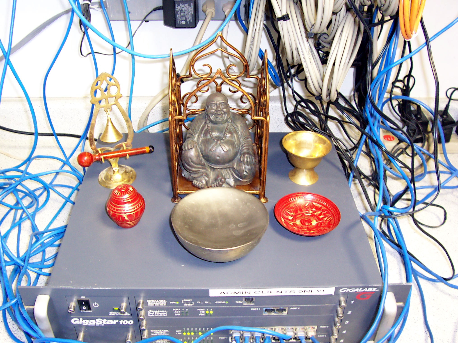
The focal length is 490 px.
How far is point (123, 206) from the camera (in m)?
0.650
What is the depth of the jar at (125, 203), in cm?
67.6
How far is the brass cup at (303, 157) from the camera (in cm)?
76.0
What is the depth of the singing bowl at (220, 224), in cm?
64.3
